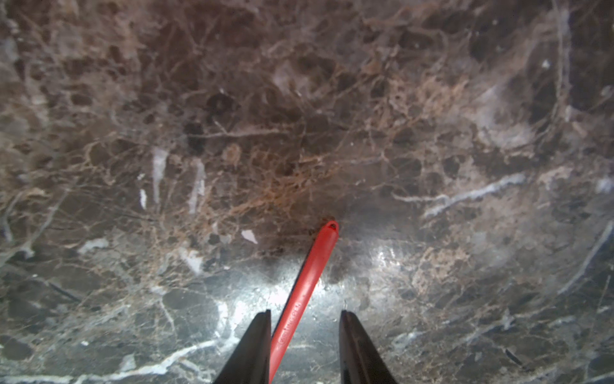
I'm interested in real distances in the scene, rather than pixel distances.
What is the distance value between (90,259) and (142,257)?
0.025 metres

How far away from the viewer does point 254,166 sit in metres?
0.096

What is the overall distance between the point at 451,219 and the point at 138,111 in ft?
0.485

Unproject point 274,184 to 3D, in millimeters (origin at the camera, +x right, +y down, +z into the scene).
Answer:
(-13, -5, 98)

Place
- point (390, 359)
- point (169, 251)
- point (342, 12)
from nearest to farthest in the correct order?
point (342, 12)
point (169, 251)
point (390, 359)

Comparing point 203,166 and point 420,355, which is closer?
point 203,166

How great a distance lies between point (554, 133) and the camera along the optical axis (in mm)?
95

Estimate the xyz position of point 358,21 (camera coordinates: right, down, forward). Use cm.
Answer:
(2.1, -6.3, 8.3)

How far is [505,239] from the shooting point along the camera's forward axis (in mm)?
108

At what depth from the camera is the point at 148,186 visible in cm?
9.8

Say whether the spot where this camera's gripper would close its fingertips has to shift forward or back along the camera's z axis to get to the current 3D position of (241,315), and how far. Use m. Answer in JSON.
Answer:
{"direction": "forward", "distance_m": 0.021}

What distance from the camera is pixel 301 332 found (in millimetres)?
119

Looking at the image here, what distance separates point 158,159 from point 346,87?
0.086 meters

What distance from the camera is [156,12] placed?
8.1 centimetres

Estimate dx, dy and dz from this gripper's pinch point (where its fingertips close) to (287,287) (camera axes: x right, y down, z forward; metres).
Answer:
(-0.009, -0.006, 0.017)

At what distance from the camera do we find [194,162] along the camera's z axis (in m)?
0.095

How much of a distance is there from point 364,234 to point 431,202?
34 millimetres

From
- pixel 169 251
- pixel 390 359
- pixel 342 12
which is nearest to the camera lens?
pixel 342 12

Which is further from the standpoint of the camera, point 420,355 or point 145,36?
point 420,355

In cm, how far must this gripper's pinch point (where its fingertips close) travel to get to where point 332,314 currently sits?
2.8

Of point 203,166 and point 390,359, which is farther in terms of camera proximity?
point 390,359

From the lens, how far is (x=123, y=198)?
9.9 centimetres

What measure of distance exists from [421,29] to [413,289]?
112 millimetres

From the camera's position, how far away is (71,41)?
83 millimetres

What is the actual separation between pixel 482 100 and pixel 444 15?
0.035 m

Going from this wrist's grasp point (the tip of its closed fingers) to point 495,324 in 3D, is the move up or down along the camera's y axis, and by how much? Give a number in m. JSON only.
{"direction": "down", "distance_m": 0.017}

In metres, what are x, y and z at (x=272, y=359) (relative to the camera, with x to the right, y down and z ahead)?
(-0.016, 0.076, 0.108)
